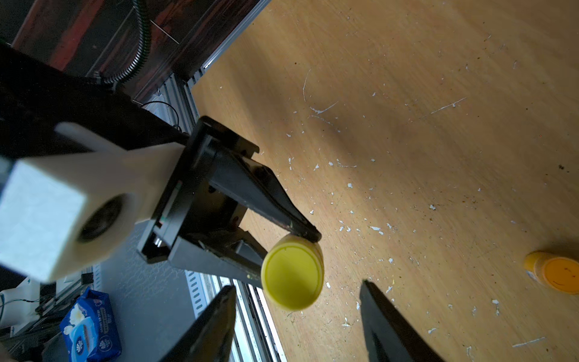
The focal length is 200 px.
### Of the surface at (272, 98) and the surface at (480, 84), which lies nearer to the camera?
the surface at (480, 84)

### I need to know which of the surface at (266, 89) and the surface at (203, 108) is farther from the camera.
the surface at (203, 108)

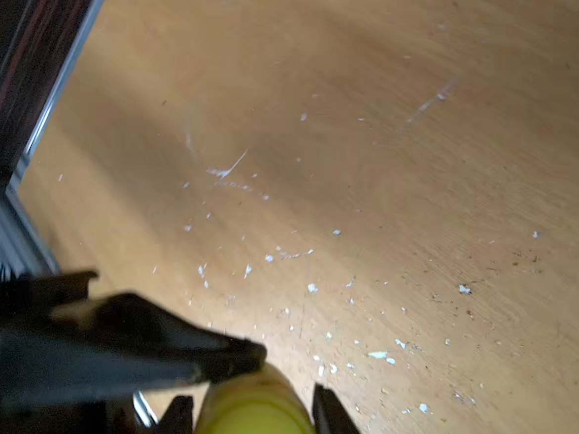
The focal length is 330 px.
### Of the surface at (164, 211) and the surface at (382, 167), which lies nearer to the camera?
the surface at (382, 167)

### I need to know which of the surface at (437, 277) and the surface at (280, 82) is farther from the camera.
the surface at (280, 82)

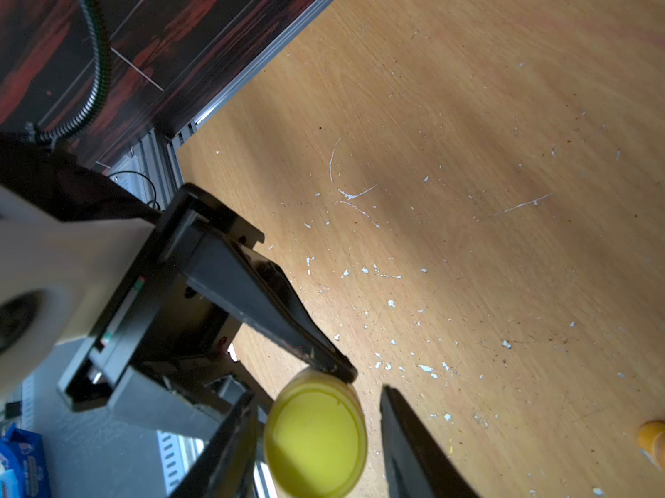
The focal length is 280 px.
### Of the surface at (293, 338) and the surface at (350, 94), which lies nearer to the camera?
the surface at (293, 338)

### I need to know which of the surface at (546, 238) and the surface at (142, 22) is farther from the camera.
the surface at (142, 22)

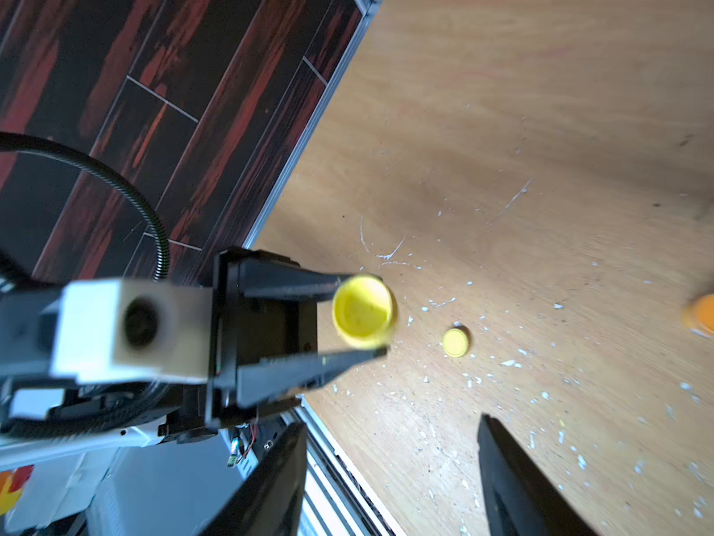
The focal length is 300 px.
### Of the surface at (137, 436) and the surface at (436, 107), which lies nearer to the camera?
the surface at (137, 436)

### I need to know which of the surface at (135, 497) and the surface at (327, 178) is farther from the camera.
the surface at (135, 497)

